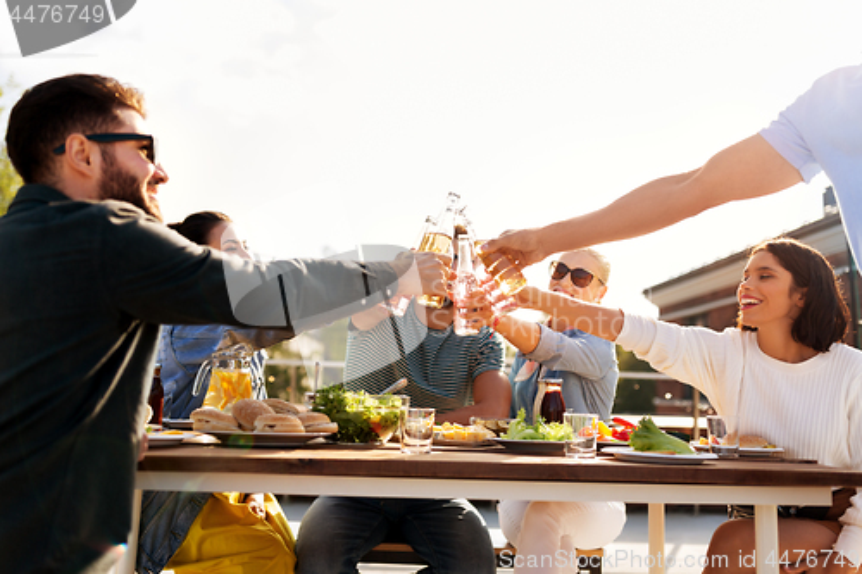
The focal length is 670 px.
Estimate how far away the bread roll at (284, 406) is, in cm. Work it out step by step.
Endpoints: (262, 400), (306, 411)
Physical size ≈ 13.8 cm
Apparent size = √((306 − 262)² + (411 − 400)²) = 45 px
Depth = focal length × physical size / apparent size = 670 × 13.8 / 45 = 205.5 cm
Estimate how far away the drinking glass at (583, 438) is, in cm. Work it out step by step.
Endpoints: (580, 413), (580, 457)
Physical size ≈ 11.6 cm
Apparent size = 457 − 413 = 44 px
Depth = focal length × physical size / apparent size = 670 × 11.6 / 44 = 176.6 cm
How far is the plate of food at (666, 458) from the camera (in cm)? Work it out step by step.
Endpoints: (601, 451), (716, 459)
Physical size ≈ 28.1 cm
Apparent size = √((716 − 601)² + (459 − 451)²) = 115 px
Depth = focal length × physical size / apparent size = 670 × 28.1 / 115 = 163.7 cm
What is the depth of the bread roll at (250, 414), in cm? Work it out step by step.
Endpoints: (240, 427), (268, 405)
Physical size ≈ 9.6 cm
Apparent size = √((268 − 240)² + (427 − 405)²) = 36 px
Depth = focal length × physical size / apparent size = 670 × 9.6 / 36 = 178.7 cm
